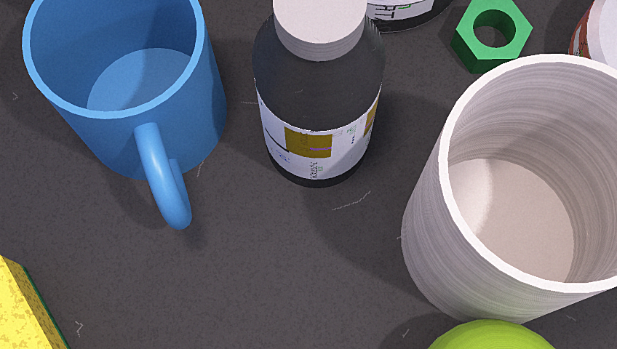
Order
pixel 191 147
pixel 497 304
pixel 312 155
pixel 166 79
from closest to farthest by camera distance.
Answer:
pixel 497 304, pixel 312 155, pixel 191 147, pixel 166 79

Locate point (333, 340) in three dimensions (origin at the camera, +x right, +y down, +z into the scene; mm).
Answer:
(11, 74, 342)

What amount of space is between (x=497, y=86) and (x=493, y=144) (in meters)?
0.075

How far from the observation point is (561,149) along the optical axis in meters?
0.324

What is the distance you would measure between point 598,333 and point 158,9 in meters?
0.243

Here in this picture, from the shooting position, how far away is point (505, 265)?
0.790 feet

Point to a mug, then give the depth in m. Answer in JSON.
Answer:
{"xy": [130, 74], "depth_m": 0.376}

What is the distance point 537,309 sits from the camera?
0.914 ft

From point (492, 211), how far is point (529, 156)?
1.20 inches

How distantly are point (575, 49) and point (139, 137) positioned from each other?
210 millimetres

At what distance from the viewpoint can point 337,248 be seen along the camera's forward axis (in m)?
0.354

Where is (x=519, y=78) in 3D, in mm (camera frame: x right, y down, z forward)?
(75, -34, 272)

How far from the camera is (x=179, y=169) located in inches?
13.53

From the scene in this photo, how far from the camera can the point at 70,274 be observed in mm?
351

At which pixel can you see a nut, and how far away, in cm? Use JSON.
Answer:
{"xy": [496, 19], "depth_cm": 37.9}

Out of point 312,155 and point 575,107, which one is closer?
point 575,107

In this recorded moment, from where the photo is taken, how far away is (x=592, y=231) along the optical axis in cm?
32.7

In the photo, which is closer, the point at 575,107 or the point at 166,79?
the point at 575,107

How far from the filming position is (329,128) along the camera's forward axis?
0.938ft
